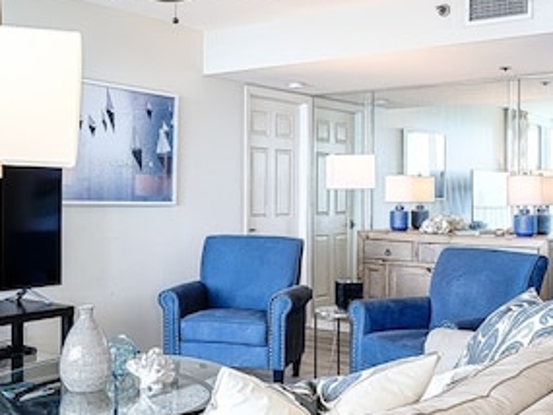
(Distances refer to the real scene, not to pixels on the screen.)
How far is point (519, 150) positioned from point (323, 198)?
1795mm

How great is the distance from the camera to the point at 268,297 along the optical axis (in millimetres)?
4650

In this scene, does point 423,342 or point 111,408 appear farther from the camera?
point 423,342

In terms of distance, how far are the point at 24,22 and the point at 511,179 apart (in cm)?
347

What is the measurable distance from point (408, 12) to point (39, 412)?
3117mm

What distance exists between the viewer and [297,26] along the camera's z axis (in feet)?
16.0

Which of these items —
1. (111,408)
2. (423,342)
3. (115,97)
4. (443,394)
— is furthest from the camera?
(115,97)

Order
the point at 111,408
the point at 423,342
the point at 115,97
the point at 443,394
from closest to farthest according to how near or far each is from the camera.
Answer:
1. the point at 443,394
2. the point at 111,408
3. the point at 423,342
4. the point at 115,97

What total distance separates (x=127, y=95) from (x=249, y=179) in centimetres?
143

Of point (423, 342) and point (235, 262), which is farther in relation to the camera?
point (235, 262)

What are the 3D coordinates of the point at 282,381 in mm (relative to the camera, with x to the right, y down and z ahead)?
(34, 1059, 4476)

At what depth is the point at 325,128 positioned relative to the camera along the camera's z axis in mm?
6832

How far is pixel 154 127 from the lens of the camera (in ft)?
16.6

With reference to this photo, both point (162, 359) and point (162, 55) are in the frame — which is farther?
point (162, 55)

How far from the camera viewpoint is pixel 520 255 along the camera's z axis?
13.0 feet

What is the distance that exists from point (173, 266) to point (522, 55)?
2776 mm

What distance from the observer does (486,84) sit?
5.78 m

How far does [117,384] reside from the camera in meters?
2.78

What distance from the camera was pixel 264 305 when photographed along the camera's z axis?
15.3ft

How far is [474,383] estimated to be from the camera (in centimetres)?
170

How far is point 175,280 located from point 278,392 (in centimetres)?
383

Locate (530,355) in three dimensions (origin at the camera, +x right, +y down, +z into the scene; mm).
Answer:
(659, 384, 1910)

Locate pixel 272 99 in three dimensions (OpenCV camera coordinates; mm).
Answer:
(-34, -924, 6185)
